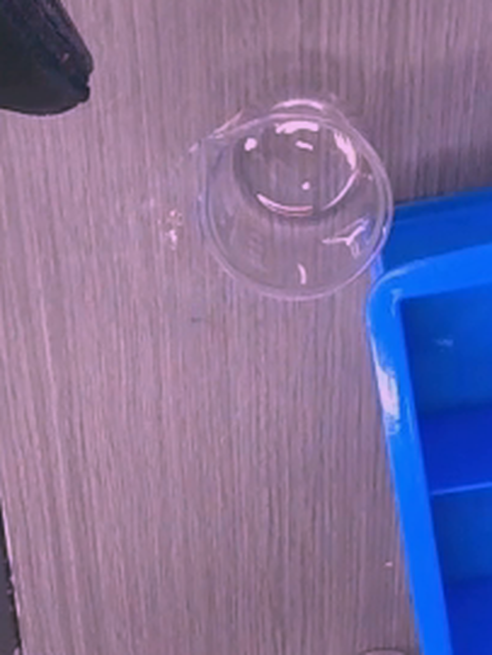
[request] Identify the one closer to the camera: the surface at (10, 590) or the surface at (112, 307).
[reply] The surface at (112, 307)
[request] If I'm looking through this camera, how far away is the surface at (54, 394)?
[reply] 0.393 m
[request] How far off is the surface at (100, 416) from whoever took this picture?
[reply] 0.396 m
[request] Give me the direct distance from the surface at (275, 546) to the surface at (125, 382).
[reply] 0.100 m
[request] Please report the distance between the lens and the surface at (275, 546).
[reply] 0.415 m
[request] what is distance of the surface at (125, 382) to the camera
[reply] 0.389 m
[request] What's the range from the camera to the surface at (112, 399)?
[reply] 0.392 m
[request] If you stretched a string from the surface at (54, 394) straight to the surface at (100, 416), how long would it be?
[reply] 0.021 m
